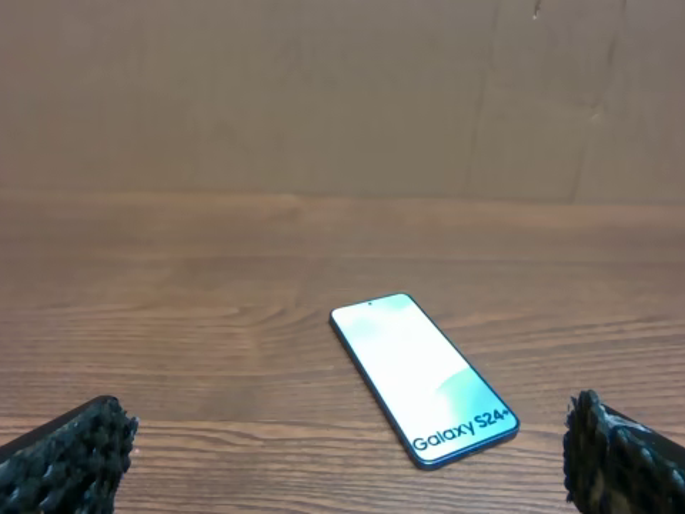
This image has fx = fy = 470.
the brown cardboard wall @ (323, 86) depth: 56.0cm
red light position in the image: not in frame
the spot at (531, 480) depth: 26.2cm
